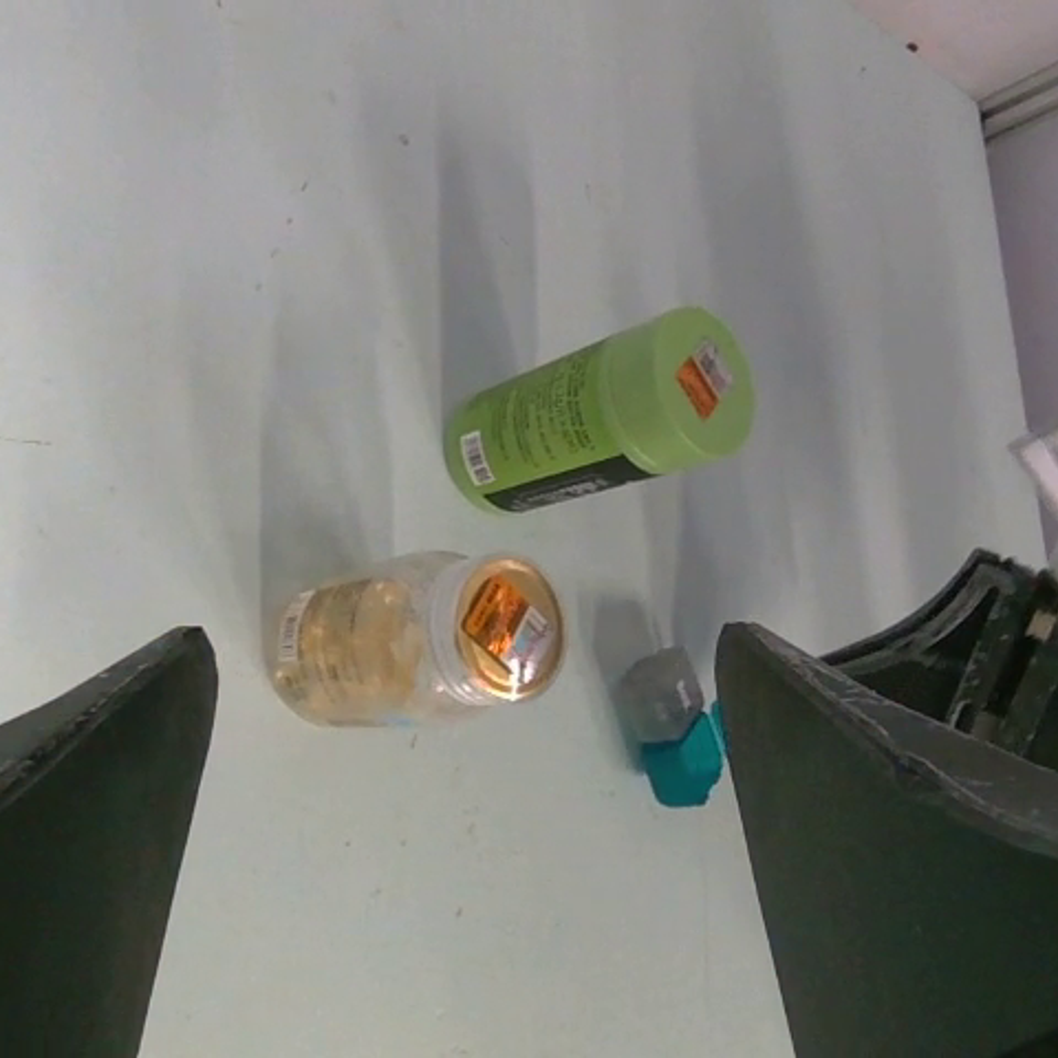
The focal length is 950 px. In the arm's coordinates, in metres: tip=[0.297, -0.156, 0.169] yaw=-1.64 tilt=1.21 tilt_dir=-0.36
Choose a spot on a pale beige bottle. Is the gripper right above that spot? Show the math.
Pale beige bottle: pixel (417, 640)
Where the gripper would land: (123, 703)
Offset right in the picture ≈ 0.048 m
Offset up in the picture ≈ 0.013 m
Picture right, in the arm's axes = (cos(yaw), sin(yaw)) = (cos(-1.64), sin(-1.64)) = (-0.069, -0.998)
Picture up, in the arm's axes = (-sin(yaw), cos(yaw)) = (0.998, -0.069)
Move = offset right × picture right + offset up × picture up = 0.048 × (-0.069, -0.998) + 0.013 × (0.998, -0.069) = (0.010, -0.049) m
New position = tip + move = (0.297, -0.156) + (0.010, -0.049) = (0.307, -0.205) m
Distance to move = √(0.010² + (-0.049)²) = 0.050 m
Lined up (within 0.02 m)? 0.050 ≥ 0.02, so no
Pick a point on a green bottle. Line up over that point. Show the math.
Green bottle: pixel (633, 408)
Where the gripper would land: (123, 703)
Offset right in the picture ≈ 0.117 m
Offset up in the picture ≈ 0.088 m
Picture right, in the arm's axes = (cos(yaw), sin(yaw)) = (cos(-1.64), sin(-1.64)) = (-0.069, -0.998)
Picture up, in the arm's axes = (-sin(yaw), cos(yaw)) = (0.998, -0.069)
Move = offset right × picture right + offset up × picture up = 0.117 × (-0.069, -0.998) + 0.088 × (0.998, -0.069) = (0.080, -0.123) m
New position = tip + move = (0.297, -0.156) + (0.080, -0.123) = (0.377, -0.279) m
Distance to move = √(0.080² + (-0.123)²) = 0.147 m
Lined up before the move (within 0.02 m)? 0.147 ≥ 0.02, so no
